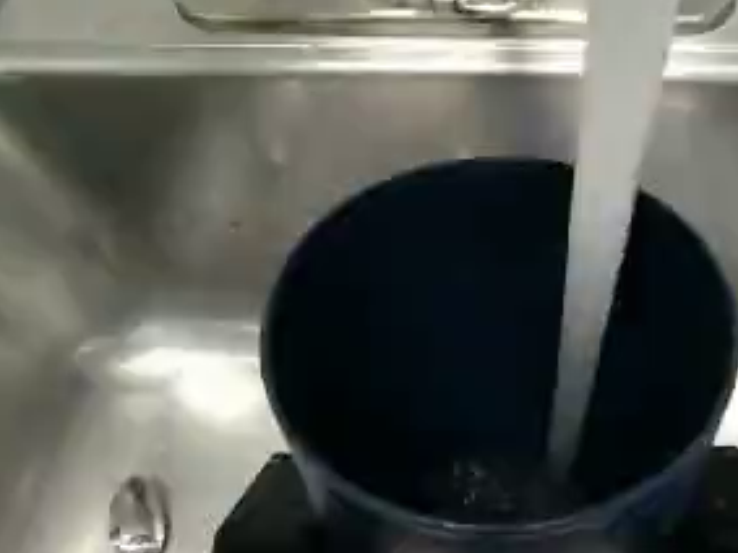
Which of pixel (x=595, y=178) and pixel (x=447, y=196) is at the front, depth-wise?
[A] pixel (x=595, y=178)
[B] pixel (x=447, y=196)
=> A
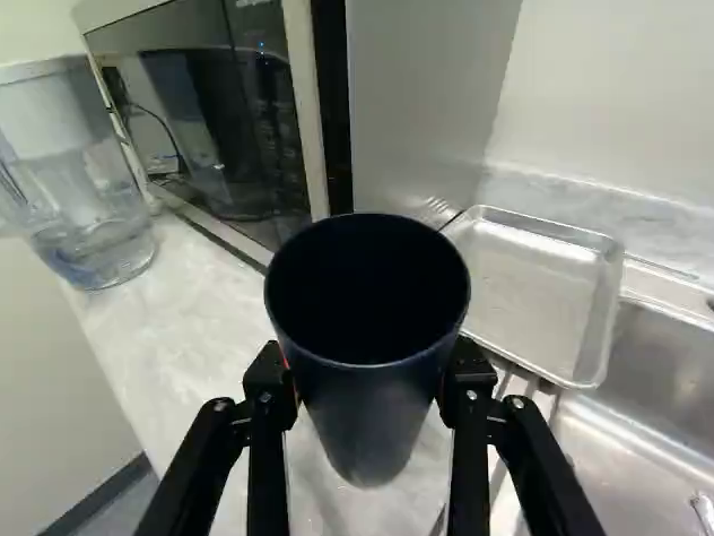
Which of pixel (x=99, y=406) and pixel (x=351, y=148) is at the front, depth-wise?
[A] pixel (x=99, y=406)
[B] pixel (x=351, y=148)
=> B
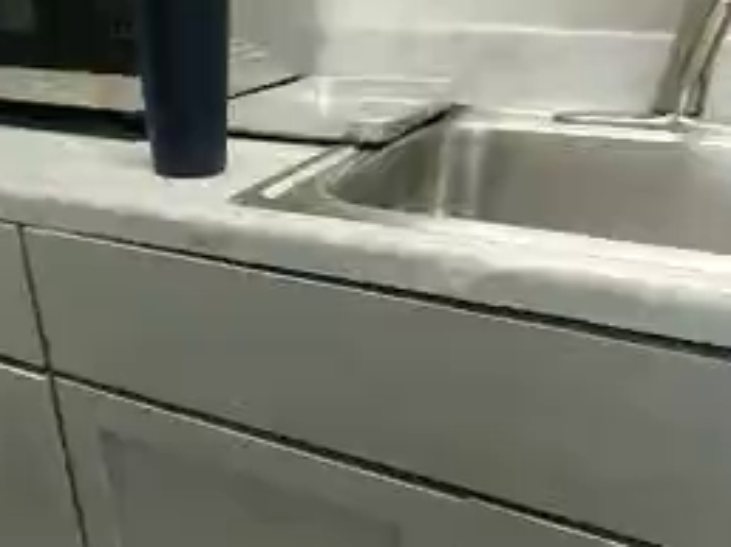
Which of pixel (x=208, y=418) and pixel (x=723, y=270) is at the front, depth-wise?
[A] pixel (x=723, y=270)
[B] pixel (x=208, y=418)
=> A
